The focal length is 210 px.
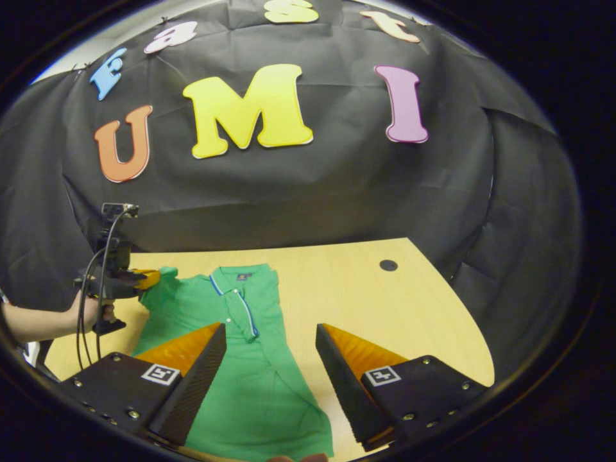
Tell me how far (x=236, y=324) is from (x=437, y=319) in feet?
1.476

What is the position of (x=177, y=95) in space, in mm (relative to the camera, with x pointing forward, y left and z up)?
(405, 377, 495)

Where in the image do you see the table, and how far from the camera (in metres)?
(394,308), 0.411 metres

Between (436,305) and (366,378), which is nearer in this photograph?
(366,378)

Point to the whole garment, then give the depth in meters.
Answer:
[239,359], 0.294 meters

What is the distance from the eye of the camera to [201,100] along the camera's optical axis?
0.427 m

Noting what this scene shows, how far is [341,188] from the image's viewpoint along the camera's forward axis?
58.5 centimetres

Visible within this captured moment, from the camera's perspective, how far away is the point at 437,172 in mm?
557

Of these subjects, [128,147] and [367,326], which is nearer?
[367,326]

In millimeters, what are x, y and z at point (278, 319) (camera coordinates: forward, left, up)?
(391, 57, -210)

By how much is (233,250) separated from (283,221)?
21.4cm

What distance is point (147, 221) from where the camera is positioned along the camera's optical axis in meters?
0.572

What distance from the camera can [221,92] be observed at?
16.64 inches

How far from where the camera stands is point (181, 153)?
1.623 ft

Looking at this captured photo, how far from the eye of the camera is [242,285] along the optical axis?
18.84 inches

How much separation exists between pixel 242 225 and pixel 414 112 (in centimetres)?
68.5

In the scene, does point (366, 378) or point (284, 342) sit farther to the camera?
point (284, 342)

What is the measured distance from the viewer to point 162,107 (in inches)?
16.17

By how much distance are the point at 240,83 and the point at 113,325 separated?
0.731 meters
